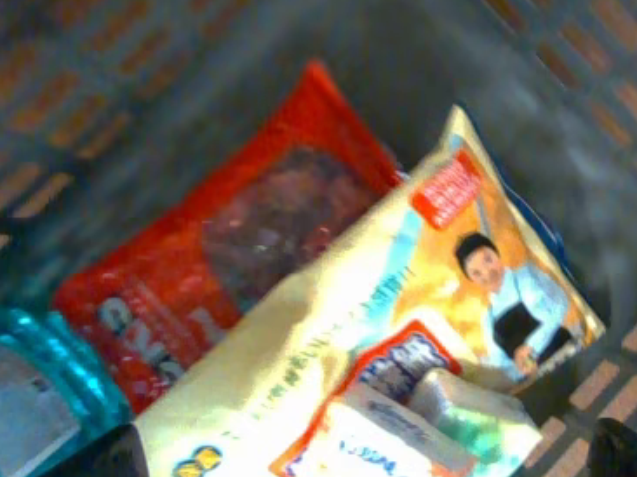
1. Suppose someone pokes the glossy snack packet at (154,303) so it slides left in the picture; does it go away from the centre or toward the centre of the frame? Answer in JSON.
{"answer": "away from the centre"}
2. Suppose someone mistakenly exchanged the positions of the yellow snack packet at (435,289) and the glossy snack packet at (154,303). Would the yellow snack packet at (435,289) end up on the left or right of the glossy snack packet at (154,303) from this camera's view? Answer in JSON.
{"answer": "left"}
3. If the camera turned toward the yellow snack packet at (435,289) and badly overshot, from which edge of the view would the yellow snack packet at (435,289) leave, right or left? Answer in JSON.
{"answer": "left"}
